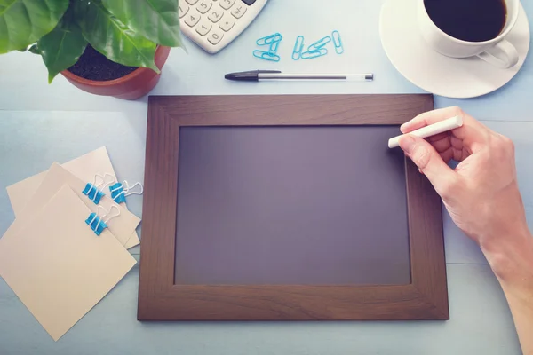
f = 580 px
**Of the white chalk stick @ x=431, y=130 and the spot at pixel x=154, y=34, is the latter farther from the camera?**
no

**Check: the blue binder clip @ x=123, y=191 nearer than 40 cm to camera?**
no

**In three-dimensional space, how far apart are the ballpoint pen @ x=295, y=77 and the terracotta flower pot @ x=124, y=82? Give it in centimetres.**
~17.7 cm

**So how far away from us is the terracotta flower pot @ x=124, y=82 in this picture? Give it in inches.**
~20.8 in

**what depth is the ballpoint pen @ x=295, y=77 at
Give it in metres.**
~0.605 m

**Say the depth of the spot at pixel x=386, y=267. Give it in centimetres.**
~56.6 cm

